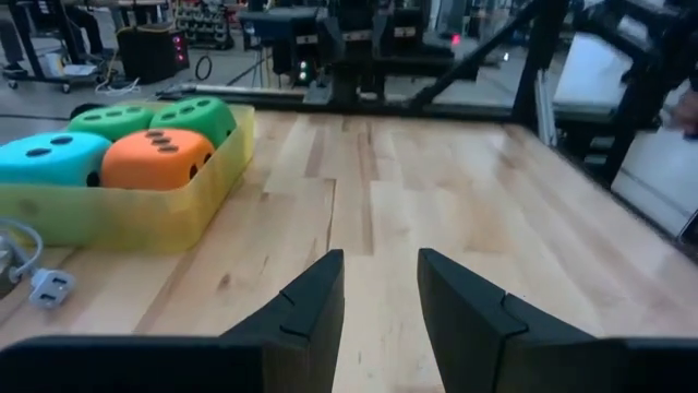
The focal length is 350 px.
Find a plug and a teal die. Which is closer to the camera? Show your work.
Plug: pixel (51, 282), depth ≈ 25.6 cm
Teal die: pixel (55, 158), depth ≈ 29.9 cm
Depths: 25.6 < 29.9
Answer: plug
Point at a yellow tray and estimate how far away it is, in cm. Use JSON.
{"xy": [154, 222], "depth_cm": 30.9}
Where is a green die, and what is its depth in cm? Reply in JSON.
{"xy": [112, 121], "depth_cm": 37.9}
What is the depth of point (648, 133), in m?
0.71
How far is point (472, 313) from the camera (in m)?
0.07
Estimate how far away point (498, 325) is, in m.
0.06
